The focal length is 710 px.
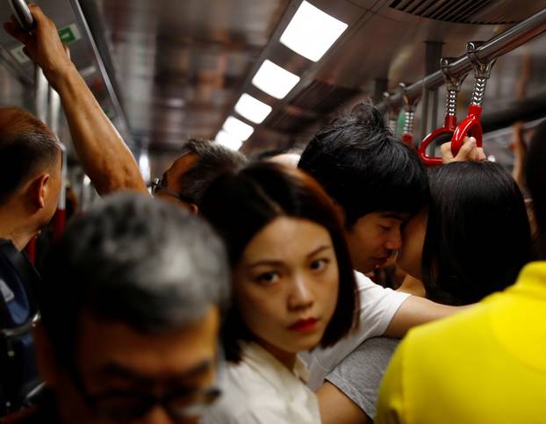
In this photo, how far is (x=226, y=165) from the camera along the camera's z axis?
202cm

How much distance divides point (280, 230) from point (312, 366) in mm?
570

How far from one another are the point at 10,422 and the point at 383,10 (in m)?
2.20

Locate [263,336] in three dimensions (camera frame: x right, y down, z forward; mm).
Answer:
(-15, 201, 1155)

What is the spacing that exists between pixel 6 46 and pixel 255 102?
1779 mm

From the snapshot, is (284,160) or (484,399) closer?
(484,399)

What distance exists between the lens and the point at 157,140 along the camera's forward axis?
7.26 m

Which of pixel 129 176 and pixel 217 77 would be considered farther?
pixel 217 77

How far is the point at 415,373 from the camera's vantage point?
108cm

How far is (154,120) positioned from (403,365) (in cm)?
519

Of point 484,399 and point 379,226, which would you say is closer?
point 484,399

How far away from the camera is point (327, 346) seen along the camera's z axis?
1300mm

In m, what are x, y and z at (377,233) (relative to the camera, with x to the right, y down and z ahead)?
(0.23, 0.05, 1.60)

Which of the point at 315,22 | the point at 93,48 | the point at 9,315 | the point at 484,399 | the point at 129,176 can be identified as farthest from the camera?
the point at 93,48

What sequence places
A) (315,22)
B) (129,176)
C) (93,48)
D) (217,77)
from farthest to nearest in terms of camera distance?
(217,77), (93,48), (315,22), (129,176)

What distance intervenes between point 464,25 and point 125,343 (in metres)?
2.38

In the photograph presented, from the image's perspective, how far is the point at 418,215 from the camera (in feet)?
5.37

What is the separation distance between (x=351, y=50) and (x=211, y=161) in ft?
4.60

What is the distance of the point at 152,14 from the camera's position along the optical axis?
3191mm

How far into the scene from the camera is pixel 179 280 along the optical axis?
0.71m

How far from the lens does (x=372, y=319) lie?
150 centimetres

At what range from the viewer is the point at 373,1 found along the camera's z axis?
2566mm

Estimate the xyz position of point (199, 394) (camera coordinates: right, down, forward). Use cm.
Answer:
(-8, 19, 75)
